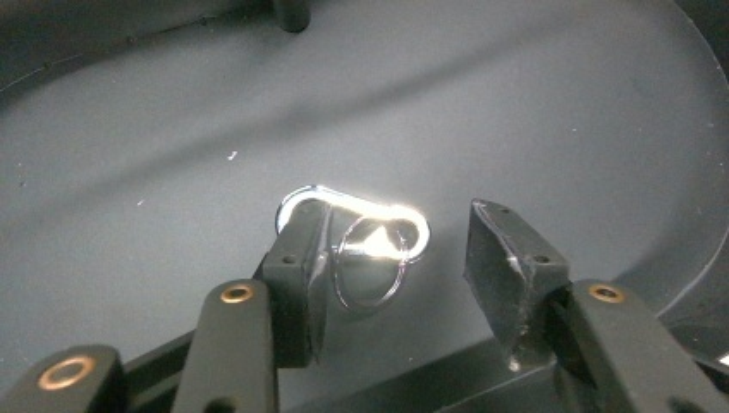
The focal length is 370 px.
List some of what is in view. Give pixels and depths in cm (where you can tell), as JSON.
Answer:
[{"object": "key ring", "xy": [373, 274]}, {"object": "shiny metal carabiner clip", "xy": [356, 226], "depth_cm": 12.5}]

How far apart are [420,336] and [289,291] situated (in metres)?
0.066

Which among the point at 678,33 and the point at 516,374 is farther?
the point at 678,33

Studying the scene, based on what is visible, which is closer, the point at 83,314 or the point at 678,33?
the point at 83,314

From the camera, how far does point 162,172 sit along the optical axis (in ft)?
0.405

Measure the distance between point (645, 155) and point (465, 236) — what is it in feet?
0.245

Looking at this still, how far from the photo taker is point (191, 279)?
0.394 ft

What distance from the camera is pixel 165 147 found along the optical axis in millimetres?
125

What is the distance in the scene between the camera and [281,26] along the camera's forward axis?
131 mm

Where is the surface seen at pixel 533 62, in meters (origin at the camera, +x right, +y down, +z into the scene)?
(0.062, -0.053, 0.137)

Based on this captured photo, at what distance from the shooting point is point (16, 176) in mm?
121

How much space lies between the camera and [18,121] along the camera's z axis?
122 millimetres

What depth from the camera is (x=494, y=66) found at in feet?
0.444

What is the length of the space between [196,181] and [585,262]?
13.6cm

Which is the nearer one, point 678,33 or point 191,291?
point 191,291

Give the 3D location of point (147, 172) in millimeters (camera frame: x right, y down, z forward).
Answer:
(-72, -11, 123)

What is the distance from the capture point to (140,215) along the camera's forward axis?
12.1cm
